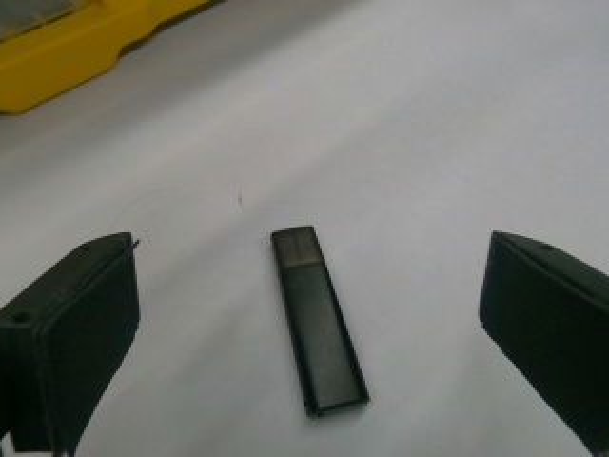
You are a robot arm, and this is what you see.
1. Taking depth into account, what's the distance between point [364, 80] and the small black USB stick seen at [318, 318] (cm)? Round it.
13 cm.
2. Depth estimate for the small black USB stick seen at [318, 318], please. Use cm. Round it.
13 cm.
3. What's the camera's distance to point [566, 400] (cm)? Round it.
8 cm.
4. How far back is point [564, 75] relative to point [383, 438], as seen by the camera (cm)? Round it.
10 cm.
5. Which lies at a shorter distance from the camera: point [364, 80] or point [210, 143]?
Point [210, 143].
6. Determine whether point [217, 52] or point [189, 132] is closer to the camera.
Point [189, 132].
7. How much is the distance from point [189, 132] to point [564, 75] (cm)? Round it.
19 cm.
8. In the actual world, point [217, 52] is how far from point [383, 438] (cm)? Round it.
19 cm.
